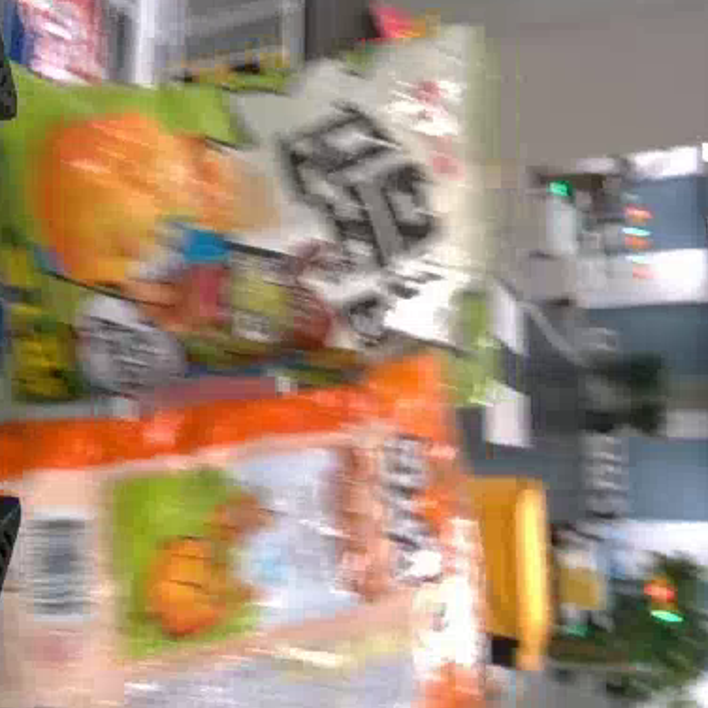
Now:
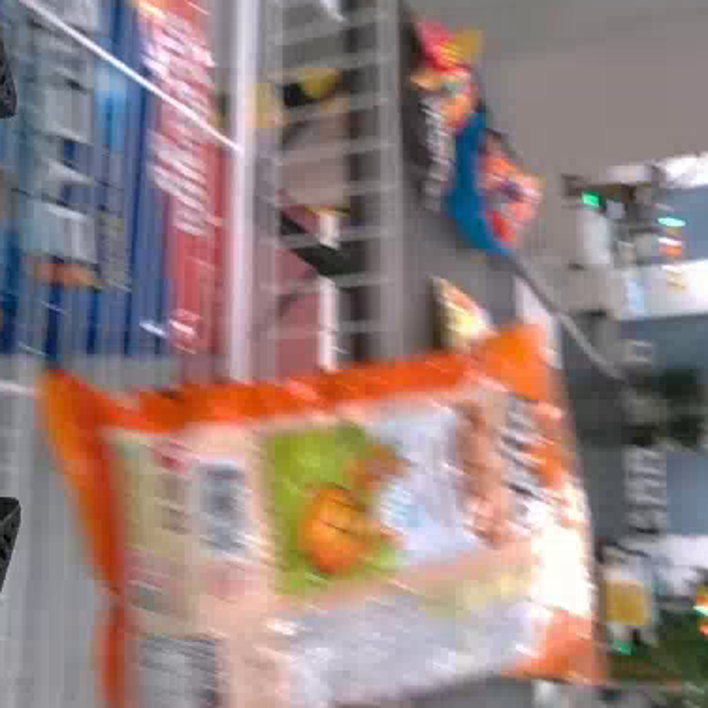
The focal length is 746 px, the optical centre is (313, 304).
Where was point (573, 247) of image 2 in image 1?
[540, 237]
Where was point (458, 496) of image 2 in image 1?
[331, 548]
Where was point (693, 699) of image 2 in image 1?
[642, 679]
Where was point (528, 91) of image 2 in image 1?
[490, 80]
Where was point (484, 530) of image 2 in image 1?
[359, 585]
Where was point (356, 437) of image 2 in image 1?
[217, 485]
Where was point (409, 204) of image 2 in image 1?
hidden
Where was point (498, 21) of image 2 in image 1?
[460, 8]
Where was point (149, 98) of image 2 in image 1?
hidden
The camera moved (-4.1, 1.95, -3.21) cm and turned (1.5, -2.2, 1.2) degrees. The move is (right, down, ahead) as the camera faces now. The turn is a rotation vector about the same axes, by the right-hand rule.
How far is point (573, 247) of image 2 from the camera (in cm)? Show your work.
Match in image 1: (540, 237)
Lens distortion: small
Corrected for the turn = (540, 237) rotated by (-1.5, 2.2, -1.2) degrees = (570, 251)
Shift in y = 251 - 247 = 4 px, too small to triangulate
Depth ~ 623.9 cm
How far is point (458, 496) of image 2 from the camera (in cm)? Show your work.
Match in image 1: (331, 548)
Lens distortion: small
Corrected for the turn = (331, 548) rotated by (-1.5, 2.2, -1.2) degrees = (365, 570)
Shift in x = 365 - 458 = -93 px
Pixels from centre = 365 - 313 = 52 px
Depth = (focal length * move right - pixels from centre * move ahead) / shift = (746 * (-4.1) - 52 * (-3.21)) / (-93) = (-3058.6 - (-166.92)) / (-93) = -2891.68 / (-93) = 31.1 cm
